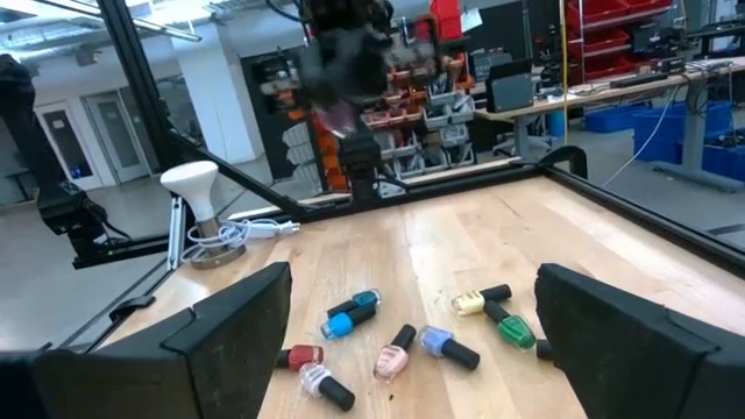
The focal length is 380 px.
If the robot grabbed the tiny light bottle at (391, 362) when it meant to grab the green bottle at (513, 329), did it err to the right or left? left
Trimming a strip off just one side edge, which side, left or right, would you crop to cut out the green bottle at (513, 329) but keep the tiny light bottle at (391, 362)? right
